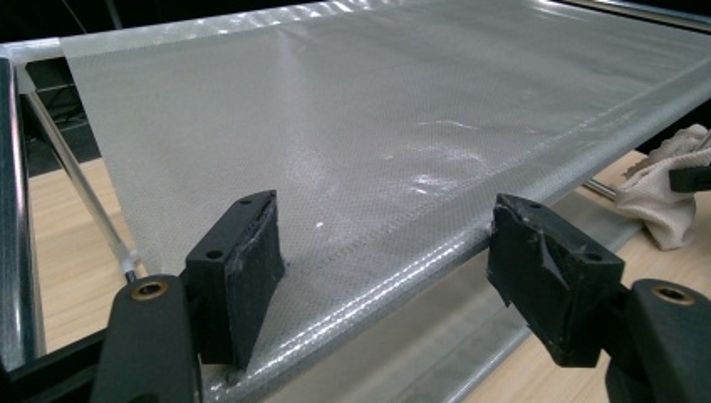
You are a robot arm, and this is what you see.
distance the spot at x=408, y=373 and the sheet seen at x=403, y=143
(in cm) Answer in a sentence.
The real-world distance between the spot at x=408, y=373 and the sheet seen at x=403, y=143 is approximately 17.1 cm.
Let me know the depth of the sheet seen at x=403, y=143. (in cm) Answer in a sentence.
The sheet seen at x=403, y=143 is at a depth of 19.3 cm.
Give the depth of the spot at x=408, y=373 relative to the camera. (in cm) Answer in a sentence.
The spot at x=408, y=373 is at a depth of 26.3 cm.
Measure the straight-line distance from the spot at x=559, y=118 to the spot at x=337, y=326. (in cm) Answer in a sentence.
The spot at x=337, y=326 lies at a distance from the spot at x=559, y=118 of about 19.5 cm.
